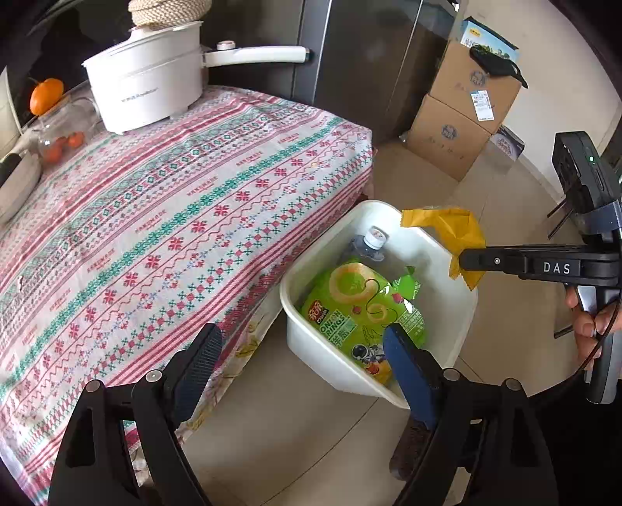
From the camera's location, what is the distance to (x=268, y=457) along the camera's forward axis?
0.33 metres

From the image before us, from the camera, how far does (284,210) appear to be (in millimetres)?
225

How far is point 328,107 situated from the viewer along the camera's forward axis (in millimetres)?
478

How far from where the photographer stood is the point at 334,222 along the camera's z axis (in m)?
0.27

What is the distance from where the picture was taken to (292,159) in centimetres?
27.2

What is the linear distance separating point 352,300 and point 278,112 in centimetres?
31.8

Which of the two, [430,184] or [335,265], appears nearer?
[335,265]

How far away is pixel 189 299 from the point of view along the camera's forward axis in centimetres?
17.4

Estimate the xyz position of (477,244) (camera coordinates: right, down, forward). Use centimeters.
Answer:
(14.8, -1.6, 16.4)

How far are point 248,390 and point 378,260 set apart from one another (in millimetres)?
332

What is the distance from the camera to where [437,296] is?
1.157ft

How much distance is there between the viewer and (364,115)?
61.3 centimetres

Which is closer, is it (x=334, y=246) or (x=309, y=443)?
(x=334, y=246)

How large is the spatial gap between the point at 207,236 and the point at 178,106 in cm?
29.0

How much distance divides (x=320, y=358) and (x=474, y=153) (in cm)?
100.5

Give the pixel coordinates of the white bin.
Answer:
(322, 350)

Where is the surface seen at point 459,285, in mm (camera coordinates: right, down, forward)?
(235, 35, 306)

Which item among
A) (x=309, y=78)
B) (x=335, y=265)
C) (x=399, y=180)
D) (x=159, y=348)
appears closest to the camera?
(x=159, y=348)
